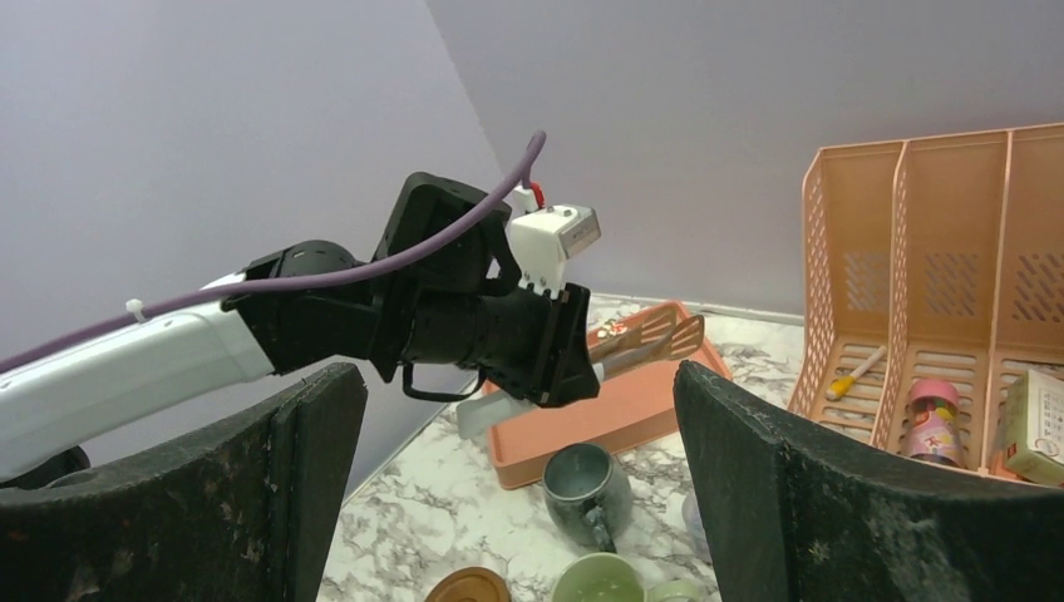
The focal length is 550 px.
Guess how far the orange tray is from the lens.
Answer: 28.8 in
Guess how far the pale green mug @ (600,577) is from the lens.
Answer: 19.8 in
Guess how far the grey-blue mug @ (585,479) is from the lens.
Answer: 23.4 in
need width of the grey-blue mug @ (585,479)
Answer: 4.0 in
